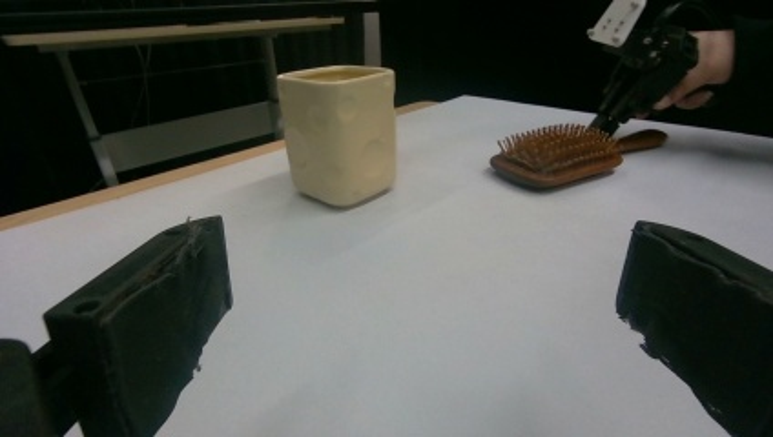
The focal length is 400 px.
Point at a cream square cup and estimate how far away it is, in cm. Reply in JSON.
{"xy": [336, 97], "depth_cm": 30.2}
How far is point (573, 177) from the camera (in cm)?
37.5
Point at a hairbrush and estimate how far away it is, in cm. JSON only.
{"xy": [549, 157], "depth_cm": 36.3}
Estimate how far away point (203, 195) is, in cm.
39.3
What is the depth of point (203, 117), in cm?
167.7
